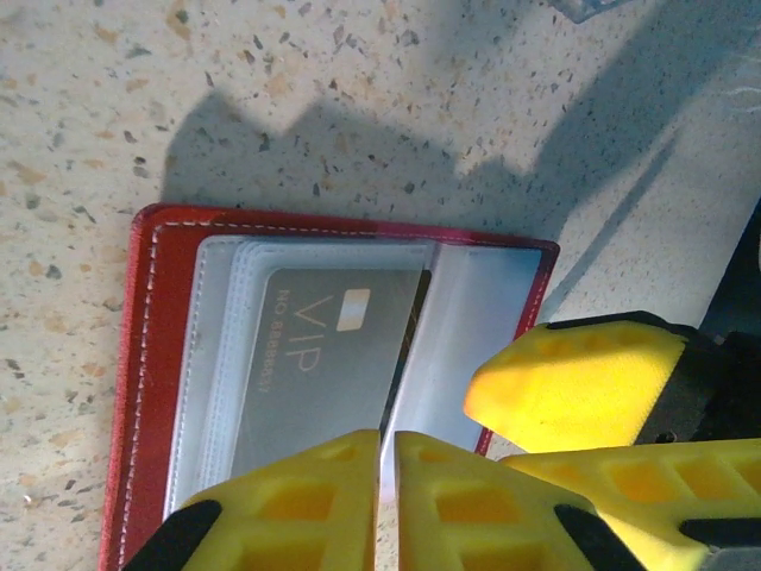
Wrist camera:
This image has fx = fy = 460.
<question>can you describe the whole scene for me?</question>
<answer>an open red card holder with white stitching lies on a pale speckled surface, with a grey card showing through its clear sleeves. yellow and black gripper fingers come in from the bottom and right. strong light throws a dark shadow across the surface above the holder.</answer>
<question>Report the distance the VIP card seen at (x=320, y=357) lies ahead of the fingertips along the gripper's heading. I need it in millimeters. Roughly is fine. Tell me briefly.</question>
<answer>Close to 24 mm.</answer>
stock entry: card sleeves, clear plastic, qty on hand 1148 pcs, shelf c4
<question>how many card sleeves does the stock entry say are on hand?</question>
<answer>1148 pcs</answer>
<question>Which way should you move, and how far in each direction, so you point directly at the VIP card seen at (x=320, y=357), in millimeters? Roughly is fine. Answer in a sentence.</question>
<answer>Shift it 16 mm to the left and 6 mm up.</answer>
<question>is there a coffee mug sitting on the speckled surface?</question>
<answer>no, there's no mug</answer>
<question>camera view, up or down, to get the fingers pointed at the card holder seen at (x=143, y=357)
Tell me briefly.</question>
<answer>In the picture, up.</answer>
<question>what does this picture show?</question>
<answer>yellow gripper fingers reaching over an open red card holder with clear plastic sleeves on a speckled surface.</answer>
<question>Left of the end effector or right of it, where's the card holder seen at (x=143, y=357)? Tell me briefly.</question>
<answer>Hmm, left.</answer>
